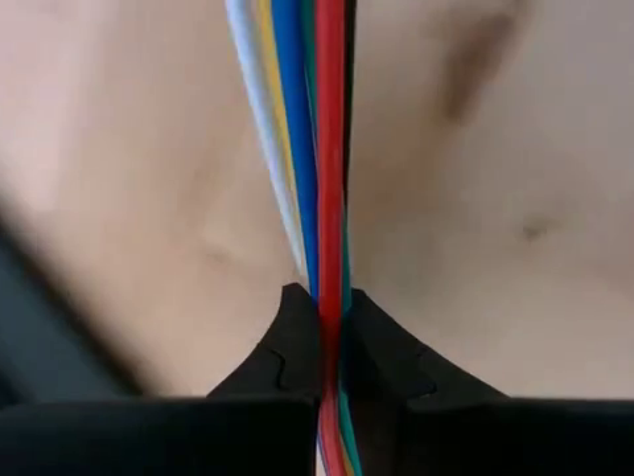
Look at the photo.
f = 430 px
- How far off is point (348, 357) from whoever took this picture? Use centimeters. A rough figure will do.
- Roughly 9 centimeters from the viewpoint.
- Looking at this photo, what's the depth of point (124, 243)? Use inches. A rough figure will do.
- Roughly 5 inches.
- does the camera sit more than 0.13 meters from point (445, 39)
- No.
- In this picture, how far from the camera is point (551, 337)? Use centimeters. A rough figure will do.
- Looks like 11 centimeters.
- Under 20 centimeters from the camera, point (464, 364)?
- Yes.
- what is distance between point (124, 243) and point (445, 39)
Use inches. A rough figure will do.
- Close to 4 inches.
